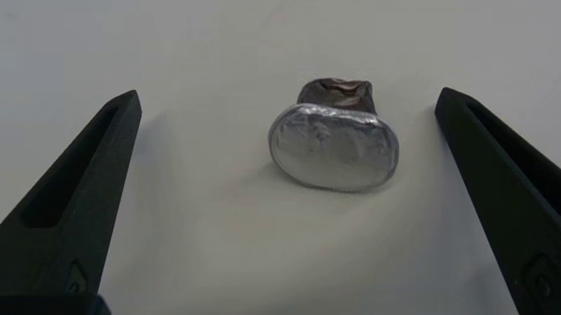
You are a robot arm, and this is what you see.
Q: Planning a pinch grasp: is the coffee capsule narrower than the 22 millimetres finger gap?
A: Nope.
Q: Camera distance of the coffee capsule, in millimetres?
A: About 106 millimetres.
